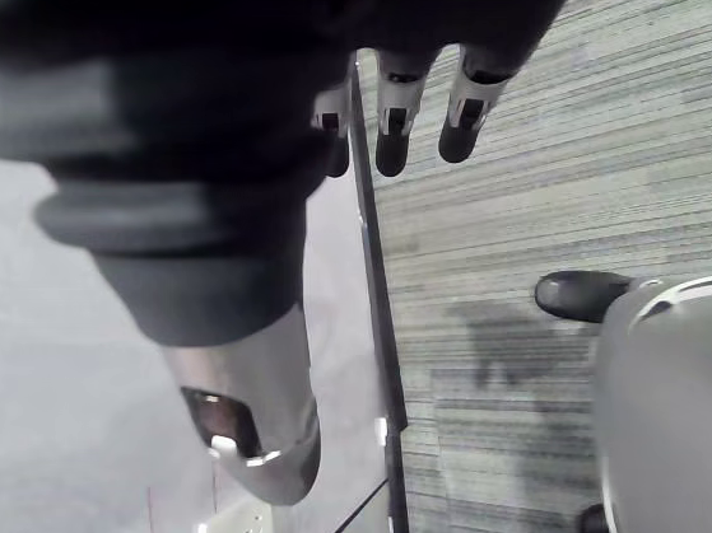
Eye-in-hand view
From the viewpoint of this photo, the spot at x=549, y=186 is 59.5 cm away.
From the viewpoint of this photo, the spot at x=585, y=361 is 55.6 cm away.
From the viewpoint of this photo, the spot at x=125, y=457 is 26.3 cm away.
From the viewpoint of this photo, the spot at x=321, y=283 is 53.7 cm away.
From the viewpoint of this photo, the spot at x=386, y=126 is 16.4 cm away.
